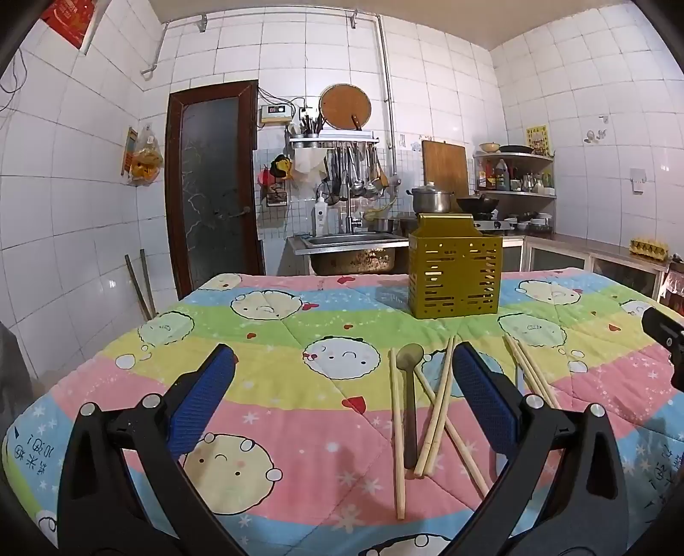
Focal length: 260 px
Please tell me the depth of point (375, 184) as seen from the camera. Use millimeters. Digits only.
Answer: 1675
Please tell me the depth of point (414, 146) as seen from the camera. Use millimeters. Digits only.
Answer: 1763
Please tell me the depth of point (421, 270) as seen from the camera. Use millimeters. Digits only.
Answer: 391
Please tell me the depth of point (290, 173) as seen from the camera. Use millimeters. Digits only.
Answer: 1452
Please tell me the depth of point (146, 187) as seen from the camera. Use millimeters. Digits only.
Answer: 1352
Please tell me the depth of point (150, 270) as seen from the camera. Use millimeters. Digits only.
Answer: 1475
